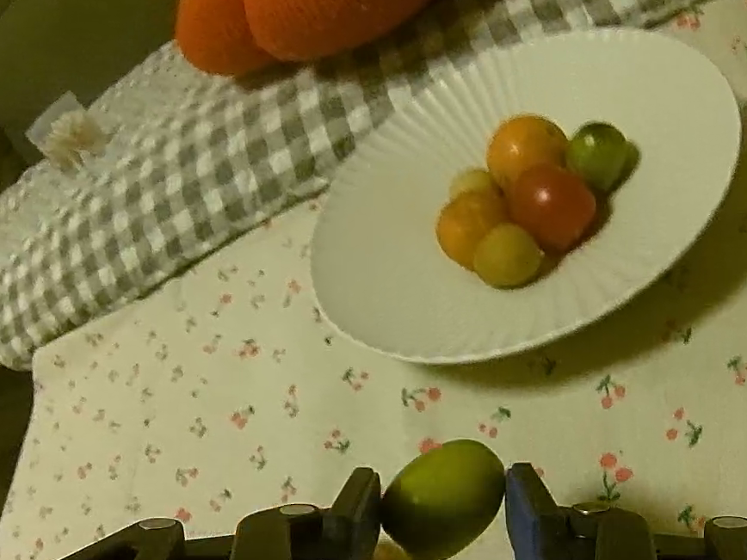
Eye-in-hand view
**If you cropped rows off the top of the photo one at a time, which of the green fruit located at x=440, y=503 or the orange fruit located at x=526, y=142 would disappear first?**
the orange fruit

**Suppose a haze effect is added that grows stronger toward the bottom of the picture; which of the orange fruit located at x=526, y=142 or the yellow fruit located at x=507, y=258 looks hazier?**
the yellow fruit

**To move the yellow fruit located at x=507, y=258 closer to the middle of the picture, which way would it have to go, left or right?**
left

